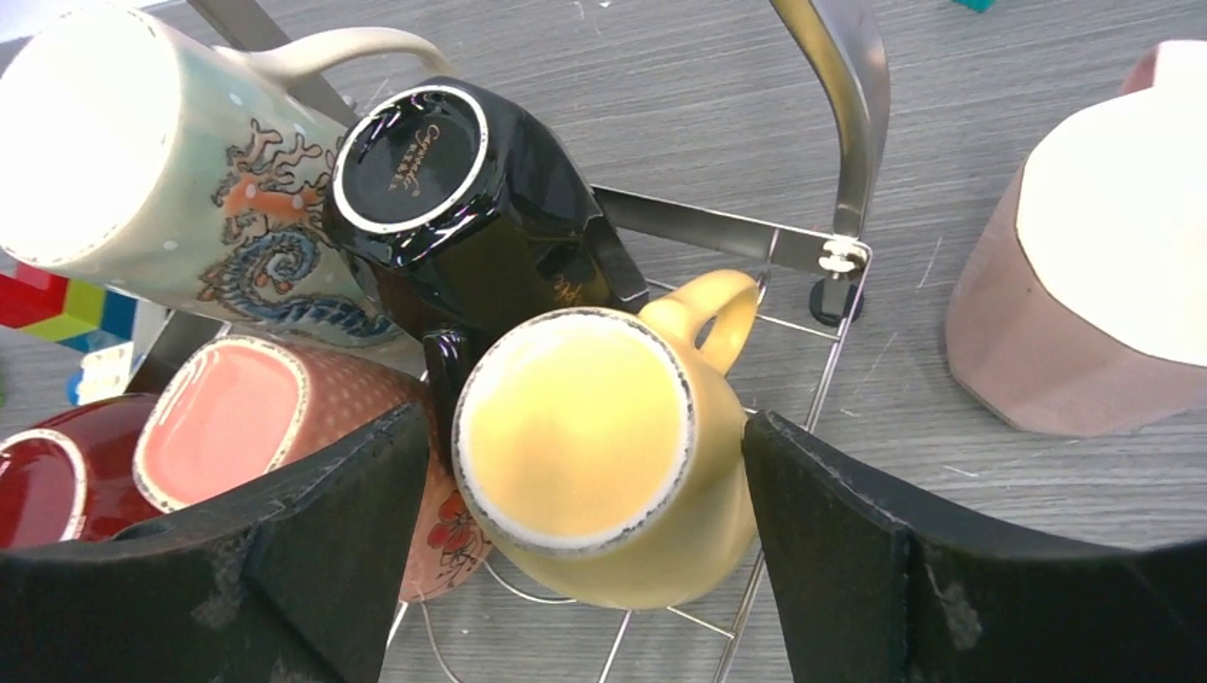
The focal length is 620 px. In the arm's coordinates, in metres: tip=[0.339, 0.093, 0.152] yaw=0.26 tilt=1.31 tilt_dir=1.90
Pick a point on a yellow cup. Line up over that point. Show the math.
Yellow cup: at (601, 416)
Going straight down, the gripper lands at: (583, 423)
Error right in the image ≈ 0.007 m
Error up in the image ≈ -0.003 m
Image right, in the arm's axes = (cos(yaw), sin(yaw)) = (cos(0.26), sin(0.26)) = (0.966, 0.257)
Image up, in the arm's axes = (-sin(yaw), cos(yaw)) = (-0.257, 0.966)
Move = error right × image right + error up × image up = 0.007 × (0.966, 0.257) + (-0.003) × (-0.257, 0.966) = (0.008, -0.001) m
New position = tip + move = (0.339, 0.093) + (0.008, -0.001) = (0.347, 0.092) m
Length of the move = √(0.008² + (-0.001)²) = 0.008 m
Lined up before moving (within 0.02 m)? 0.008 < 0.02, so yes
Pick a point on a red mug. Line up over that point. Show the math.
Red mug: at (73, 498)
Going straight down, the gripper lands at: (583, 423)
Error right in the image ≈ -0.170 m
Error up in the image ≈ -0.009 m
Image right, in the arm's axes = (cos(yaw), sin(yaw)) = (cos(0.26), sin(0.26)) = (0.966, 0.257)
Image up, in the arm's axes = (-sin(yaw), cos(yaw)) = (-0.257, 0.966)
Move = error right × image right + error up × image up = -0.170 × (0.966, 0.257) + (-0.009) × (-0.257, 0.966) = (-0.162, -0.052) m
New position = tip + move = (0.339, 0.093) + (-0.162, -0.052) = (0.177, 0.041) m
Length of the move = √((-0.162)² + (-0.052)²) = 0.170 m
Lined up before moving (within 0.02 m)? 0.170 ≥ 0.02, so no
